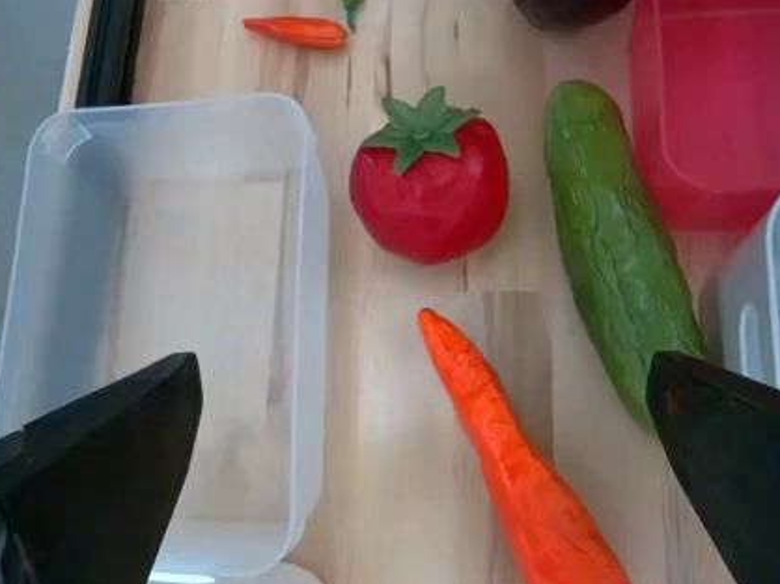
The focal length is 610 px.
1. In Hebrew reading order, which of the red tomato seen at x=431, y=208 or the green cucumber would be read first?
The green cucumber
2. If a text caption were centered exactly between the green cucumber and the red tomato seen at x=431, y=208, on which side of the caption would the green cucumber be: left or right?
Right
